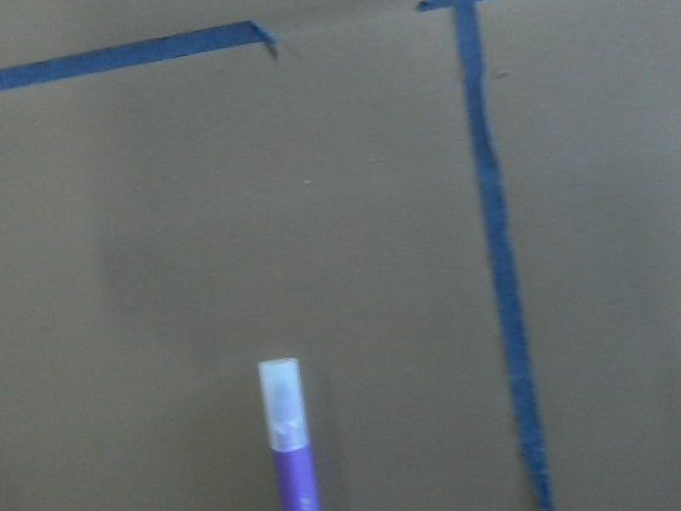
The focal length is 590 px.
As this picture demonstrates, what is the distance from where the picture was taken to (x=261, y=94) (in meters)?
0.26

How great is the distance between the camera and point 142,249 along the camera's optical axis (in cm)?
26.5

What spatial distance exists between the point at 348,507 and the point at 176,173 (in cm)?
16.6

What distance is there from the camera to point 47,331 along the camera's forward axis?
0.27 meters

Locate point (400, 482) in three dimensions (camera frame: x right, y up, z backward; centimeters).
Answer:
(2.5, -9.7, -25.2)

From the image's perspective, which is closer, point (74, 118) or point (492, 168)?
point (492, 168)

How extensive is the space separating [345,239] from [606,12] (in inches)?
5.66

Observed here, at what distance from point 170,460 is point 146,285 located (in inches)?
3.13

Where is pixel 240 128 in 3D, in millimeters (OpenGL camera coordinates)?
(-45, 57, -261)

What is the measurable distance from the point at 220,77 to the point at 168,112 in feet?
0.09

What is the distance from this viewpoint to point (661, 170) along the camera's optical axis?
24.1 cm

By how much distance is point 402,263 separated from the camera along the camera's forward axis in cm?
25.3

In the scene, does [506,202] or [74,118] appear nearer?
[506,202]

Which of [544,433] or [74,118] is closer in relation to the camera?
[544,433]

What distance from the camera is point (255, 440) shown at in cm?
25.9

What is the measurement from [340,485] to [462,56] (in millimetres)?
192

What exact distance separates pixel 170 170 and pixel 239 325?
0.251 feet

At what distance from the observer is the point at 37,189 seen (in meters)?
0.27

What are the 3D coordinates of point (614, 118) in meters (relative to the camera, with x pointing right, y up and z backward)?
(0.113, 0.057, -0.243)

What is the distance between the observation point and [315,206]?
25.7 cm

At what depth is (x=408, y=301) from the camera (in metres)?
0.25
